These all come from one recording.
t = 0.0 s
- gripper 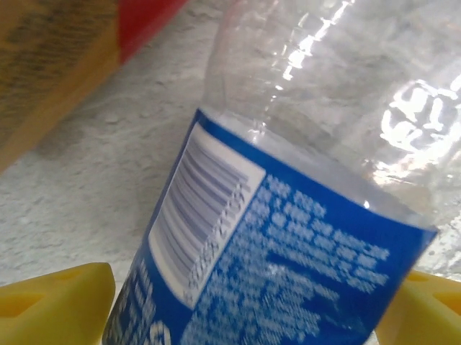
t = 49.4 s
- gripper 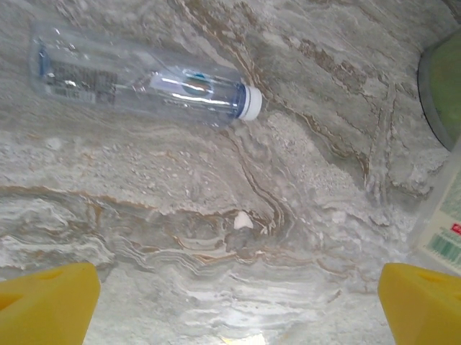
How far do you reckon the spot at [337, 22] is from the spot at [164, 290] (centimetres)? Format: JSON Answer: {"value_cm": 40.6}
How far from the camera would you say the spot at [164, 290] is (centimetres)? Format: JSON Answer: {"value_cm": 24.3}
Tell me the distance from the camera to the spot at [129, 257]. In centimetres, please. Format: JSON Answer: {"value_cm": 23.4}
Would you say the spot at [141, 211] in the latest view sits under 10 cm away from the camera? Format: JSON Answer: {"value": false}
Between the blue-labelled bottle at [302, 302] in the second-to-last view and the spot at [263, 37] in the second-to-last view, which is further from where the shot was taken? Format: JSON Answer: {"value": "spot at [263, 37] in the second-to-last view"}
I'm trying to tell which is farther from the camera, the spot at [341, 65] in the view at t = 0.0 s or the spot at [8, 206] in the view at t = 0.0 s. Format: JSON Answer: {"value": "spot at [8, 206] in the view at t = 0.0 s"}
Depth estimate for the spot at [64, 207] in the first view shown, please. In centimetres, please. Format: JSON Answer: {"value_cm": 11.7}
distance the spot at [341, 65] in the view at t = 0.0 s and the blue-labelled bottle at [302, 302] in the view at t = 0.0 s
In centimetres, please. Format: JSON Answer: {"value_cm": 7.6}
